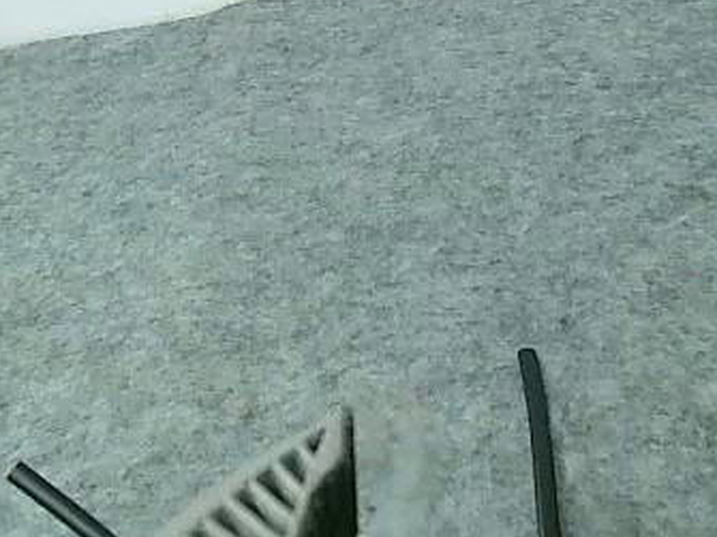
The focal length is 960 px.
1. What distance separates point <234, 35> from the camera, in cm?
45.0
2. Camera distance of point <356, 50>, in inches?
16.5
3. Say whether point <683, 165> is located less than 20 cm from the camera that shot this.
No.
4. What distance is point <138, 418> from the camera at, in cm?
29.3
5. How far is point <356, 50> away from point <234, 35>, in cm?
6.4
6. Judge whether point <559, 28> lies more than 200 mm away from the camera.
Yes.
